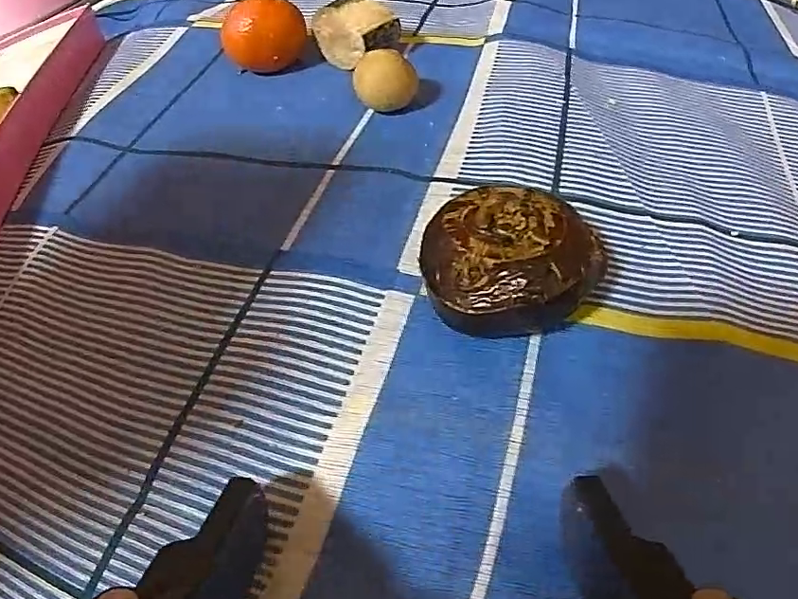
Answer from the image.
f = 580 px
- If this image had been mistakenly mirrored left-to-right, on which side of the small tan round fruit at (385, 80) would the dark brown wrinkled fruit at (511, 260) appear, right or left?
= left
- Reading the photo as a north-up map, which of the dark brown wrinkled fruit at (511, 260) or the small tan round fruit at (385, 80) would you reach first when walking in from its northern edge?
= the small tan round fruit
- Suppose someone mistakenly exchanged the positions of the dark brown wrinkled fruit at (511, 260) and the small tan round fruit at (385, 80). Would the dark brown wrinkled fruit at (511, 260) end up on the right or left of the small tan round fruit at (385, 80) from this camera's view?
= left
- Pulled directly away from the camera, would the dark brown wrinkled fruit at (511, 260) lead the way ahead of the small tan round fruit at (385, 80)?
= no
